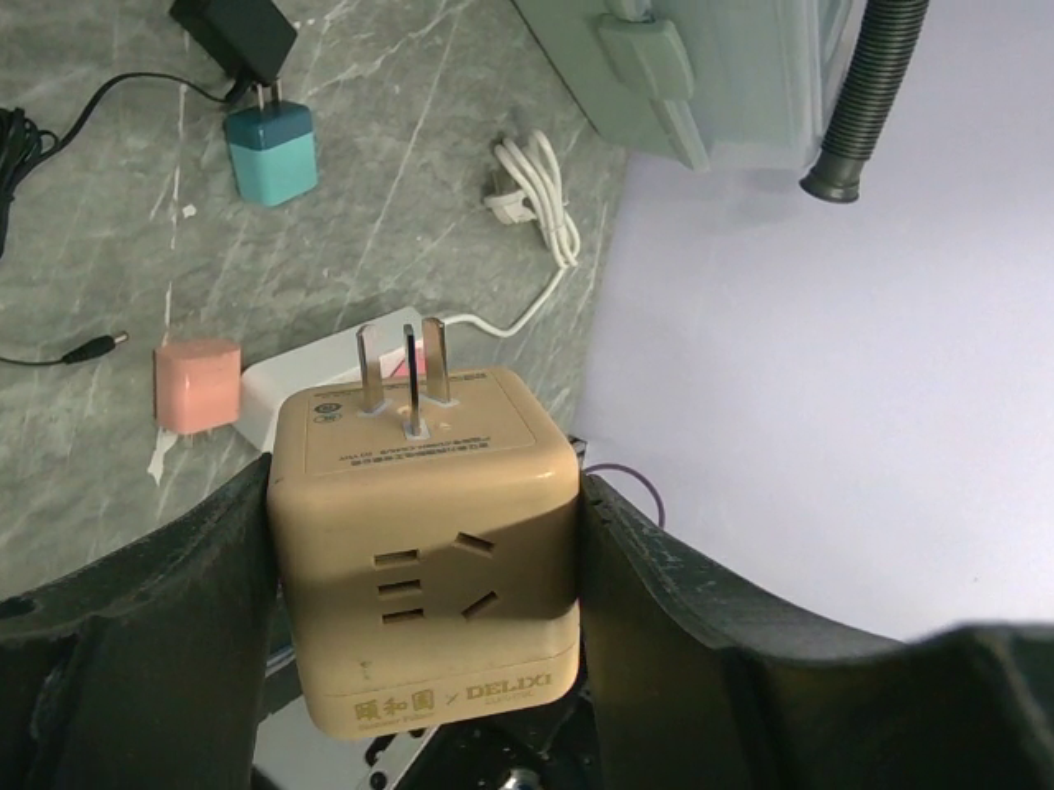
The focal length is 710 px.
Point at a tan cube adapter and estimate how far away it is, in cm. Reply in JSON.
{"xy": [422, 484], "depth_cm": 12.2}
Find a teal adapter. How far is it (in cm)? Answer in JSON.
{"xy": [270, 140], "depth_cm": 36.2}
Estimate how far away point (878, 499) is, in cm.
79.4
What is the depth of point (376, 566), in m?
0.125
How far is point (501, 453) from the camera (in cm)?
12.7
